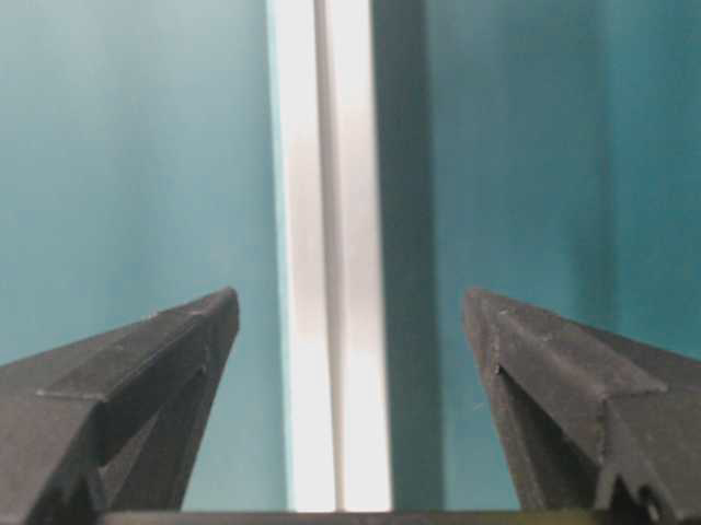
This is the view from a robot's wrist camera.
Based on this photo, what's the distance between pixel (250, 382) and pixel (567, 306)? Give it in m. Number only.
0.13
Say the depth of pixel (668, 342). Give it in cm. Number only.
27
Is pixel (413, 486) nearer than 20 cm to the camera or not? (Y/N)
N
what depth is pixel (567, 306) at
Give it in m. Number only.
0.27
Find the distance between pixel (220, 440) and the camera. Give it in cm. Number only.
28
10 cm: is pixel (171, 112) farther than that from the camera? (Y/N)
Y
